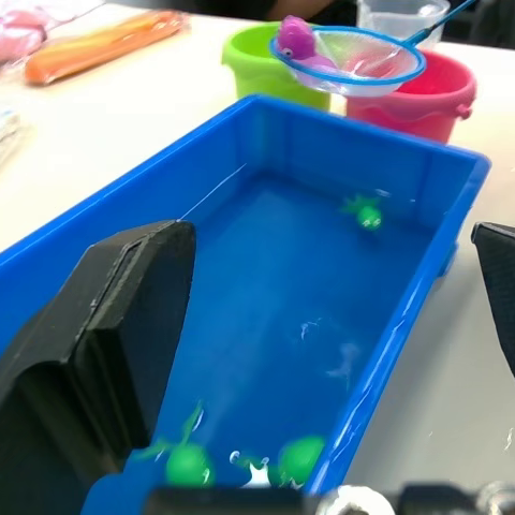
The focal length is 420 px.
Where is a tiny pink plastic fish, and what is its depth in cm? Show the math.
Pixel: (296, 37)
Edges: (288, 57), (314, 40)
Apparent size = √((314 - 288)² + (57 - 40)²) = 31 px
Actual size ≈ 2.2 cm
Depth = focal length × actual size / apparent size = 420 × 2.2 / 31 = 29.8 cm
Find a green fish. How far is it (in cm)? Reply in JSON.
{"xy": [366, 211], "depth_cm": 31.7}
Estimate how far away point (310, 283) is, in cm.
27.8
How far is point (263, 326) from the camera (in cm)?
25.2
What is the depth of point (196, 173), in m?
0.298
